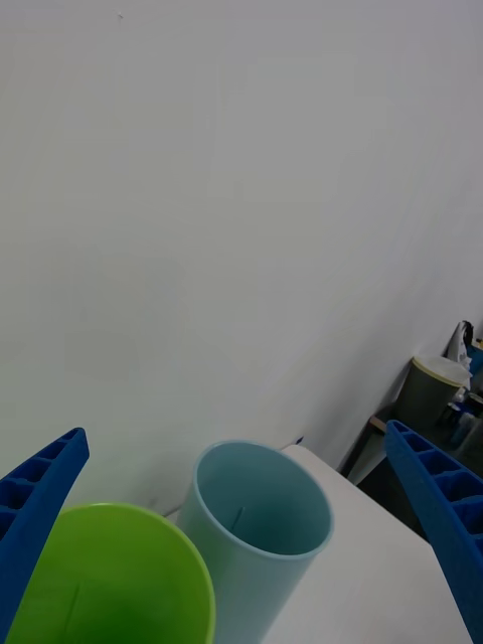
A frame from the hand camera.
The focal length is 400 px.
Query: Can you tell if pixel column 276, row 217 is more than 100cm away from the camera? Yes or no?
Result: No.
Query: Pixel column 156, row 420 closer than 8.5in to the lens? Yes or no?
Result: No.
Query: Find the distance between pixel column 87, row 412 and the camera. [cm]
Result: About 40.6cm.
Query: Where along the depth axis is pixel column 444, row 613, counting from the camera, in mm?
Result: About 636mm.
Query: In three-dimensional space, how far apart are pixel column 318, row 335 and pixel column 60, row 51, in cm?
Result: About 60.5cm.
